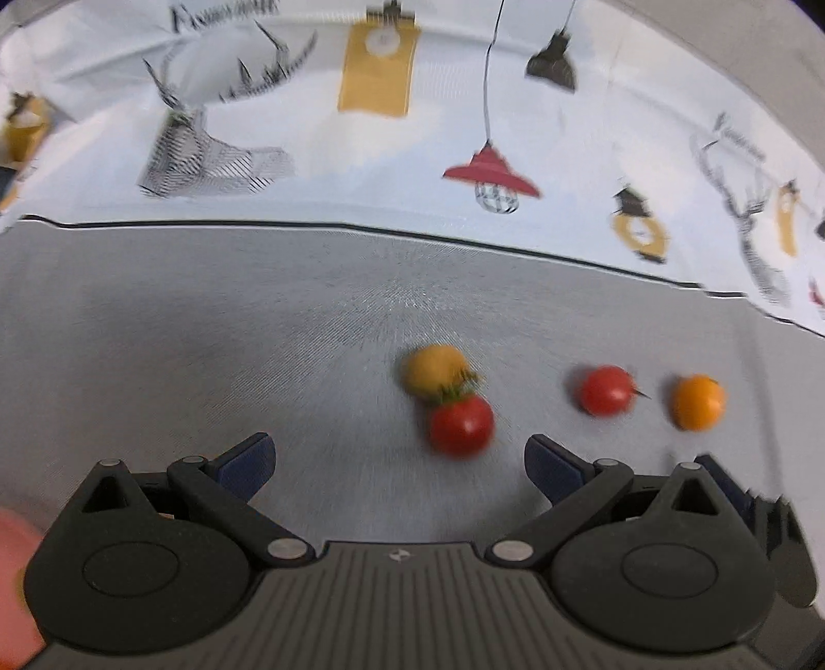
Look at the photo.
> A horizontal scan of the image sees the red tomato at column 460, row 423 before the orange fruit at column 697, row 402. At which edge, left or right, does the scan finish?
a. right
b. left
a.
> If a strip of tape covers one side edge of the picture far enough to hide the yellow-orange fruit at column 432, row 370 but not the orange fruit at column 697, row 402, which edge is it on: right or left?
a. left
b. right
a.
